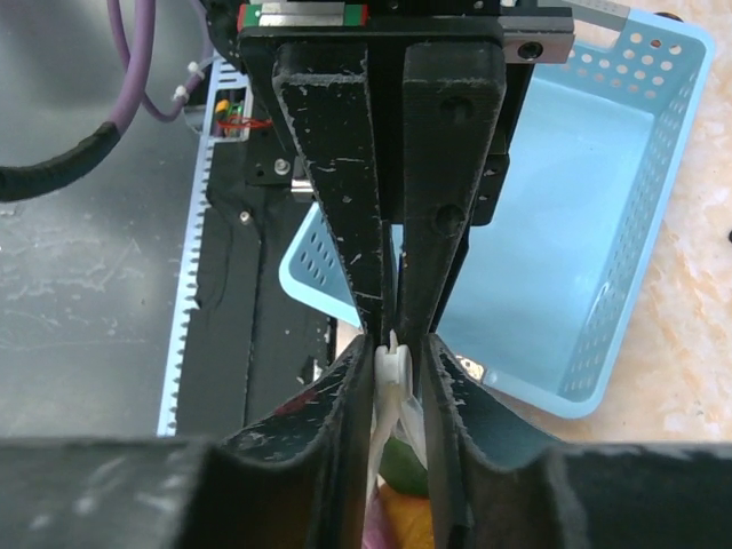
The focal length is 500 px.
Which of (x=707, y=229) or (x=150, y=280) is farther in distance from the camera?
(x=150, y=280)

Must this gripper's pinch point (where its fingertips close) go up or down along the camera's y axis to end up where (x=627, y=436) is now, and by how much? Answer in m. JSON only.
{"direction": "down", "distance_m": 0.093}

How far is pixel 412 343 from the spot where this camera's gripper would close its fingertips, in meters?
0.006

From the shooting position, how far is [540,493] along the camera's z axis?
31mm

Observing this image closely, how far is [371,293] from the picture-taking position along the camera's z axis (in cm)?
14.6

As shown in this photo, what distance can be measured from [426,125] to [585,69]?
36.3 cm

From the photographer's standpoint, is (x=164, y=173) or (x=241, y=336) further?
(x=164, y=173)

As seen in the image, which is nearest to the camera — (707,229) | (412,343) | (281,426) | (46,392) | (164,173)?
(281,426)

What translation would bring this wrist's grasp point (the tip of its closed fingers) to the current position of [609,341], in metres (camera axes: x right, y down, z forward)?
(0.134, 0.018, 0.131)

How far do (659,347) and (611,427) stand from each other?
0.071 metres

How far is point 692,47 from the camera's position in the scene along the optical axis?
13.09 inches

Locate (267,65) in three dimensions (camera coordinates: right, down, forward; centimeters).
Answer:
(-2.3, -4.9, 11.8)

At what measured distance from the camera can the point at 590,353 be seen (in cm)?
31.0

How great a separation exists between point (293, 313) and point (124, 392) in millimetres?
143

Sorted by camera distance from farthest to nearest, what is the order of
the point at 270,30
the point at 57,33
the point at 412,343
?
the point at 57,33 → the point at 412,343 → the point at 270,30

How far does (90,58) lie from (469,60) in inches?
21.09

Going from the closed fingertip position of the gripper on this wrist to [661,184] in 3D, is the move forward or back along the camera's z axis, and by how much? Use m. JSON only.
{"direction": "forward", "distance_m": 0.158}

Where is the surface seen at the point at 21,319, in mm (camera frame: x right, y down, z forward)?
(-282, 37, 430)

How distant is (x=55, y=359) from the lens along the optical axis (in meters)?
0.415

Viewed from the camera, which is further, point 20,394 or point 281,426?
point 20,394

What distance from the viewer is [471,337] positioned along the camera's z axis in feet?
1.212

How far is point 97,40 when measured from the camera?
525 mm

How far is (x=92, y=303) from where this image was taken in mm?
426

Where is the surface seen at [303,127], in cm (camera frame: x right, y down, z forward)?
(-1.4, -3.4, 11.7)

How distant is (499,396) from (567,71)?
11.05 inches

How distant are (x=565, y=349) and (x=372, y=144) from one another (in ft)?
0.956

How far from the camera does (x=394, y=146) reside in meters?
0.125
